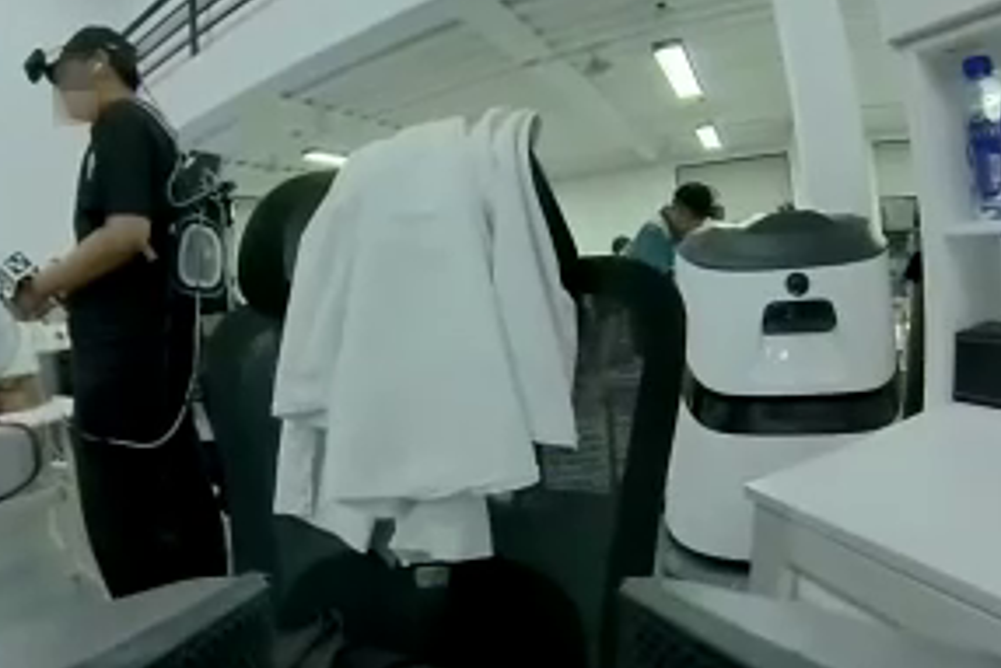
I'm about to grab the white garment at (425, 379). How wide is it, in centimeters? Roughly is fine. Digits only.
27
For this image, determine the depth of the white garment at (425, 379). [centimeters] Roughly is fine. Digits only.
42
